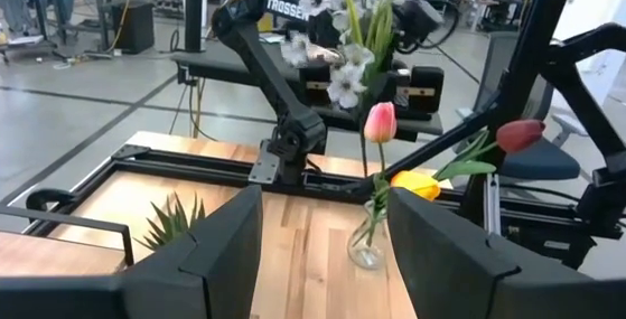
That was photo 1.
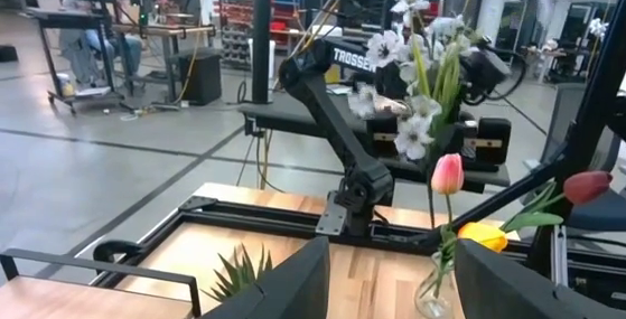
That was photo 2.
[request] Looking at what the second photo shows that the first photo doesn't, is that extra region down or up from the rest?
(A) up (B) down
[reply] (A)
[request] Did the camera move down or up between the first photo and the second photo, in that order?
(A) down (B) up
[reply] (B)
